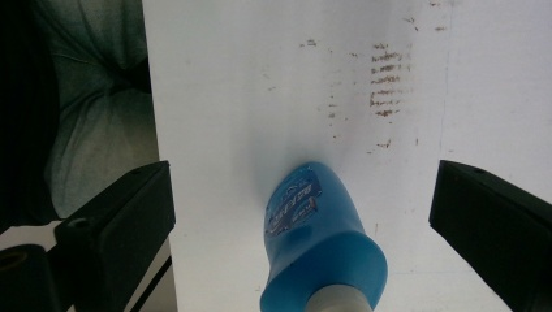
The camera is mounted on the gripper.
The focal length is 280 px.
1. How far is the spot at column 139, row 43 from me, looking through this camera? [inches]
17.7 in
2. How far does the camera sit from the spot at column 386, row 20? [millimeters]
273 mm
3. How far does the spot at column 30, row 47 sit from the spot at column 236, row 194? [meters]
0.311 m
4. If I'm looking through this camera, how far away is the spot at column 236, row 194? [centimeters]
31.6 cm
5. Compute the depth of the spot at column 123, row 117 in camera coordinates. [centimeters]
43.6 cm
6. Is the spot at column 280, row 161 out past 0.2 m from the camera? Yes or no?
Yes
